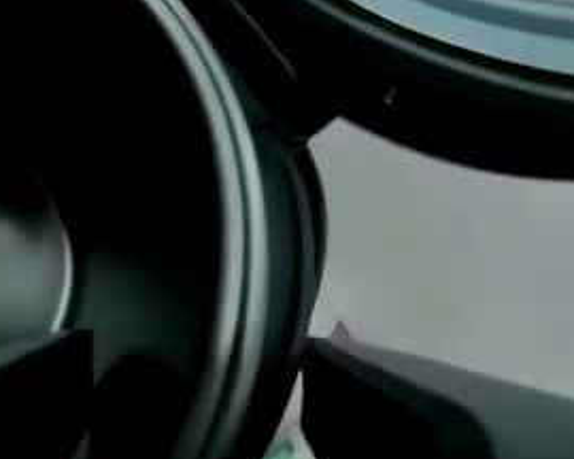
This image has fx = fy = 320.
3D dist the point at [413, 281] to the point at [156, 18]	12.2 in.
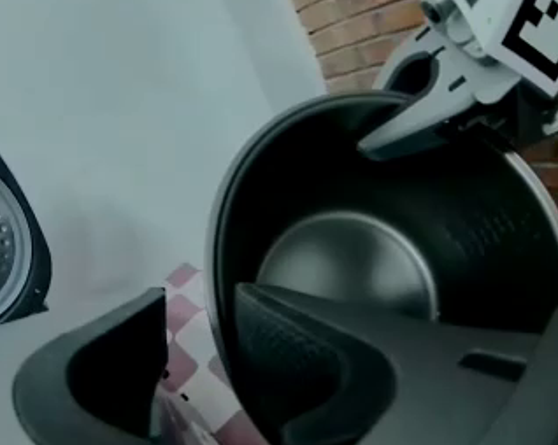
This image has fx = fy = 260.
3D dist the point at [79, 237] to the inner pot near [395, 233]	19.8 in.
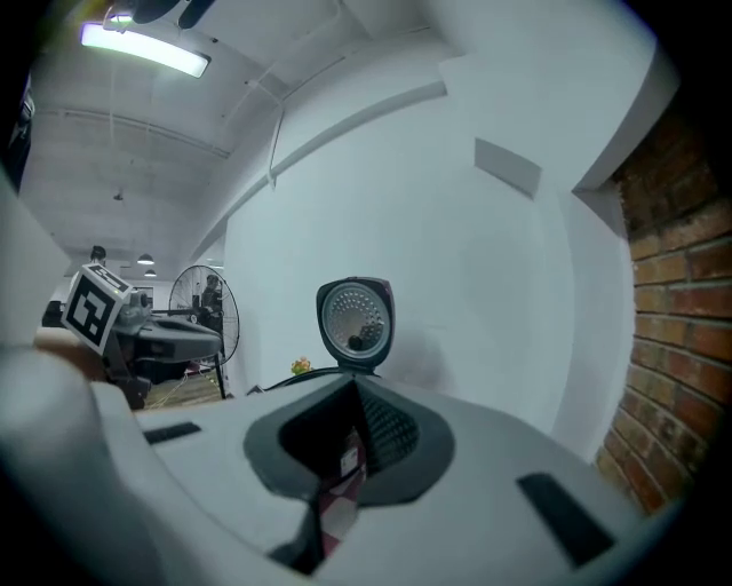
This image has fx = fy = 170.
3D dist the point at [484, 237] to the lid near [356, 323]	19.6 in.
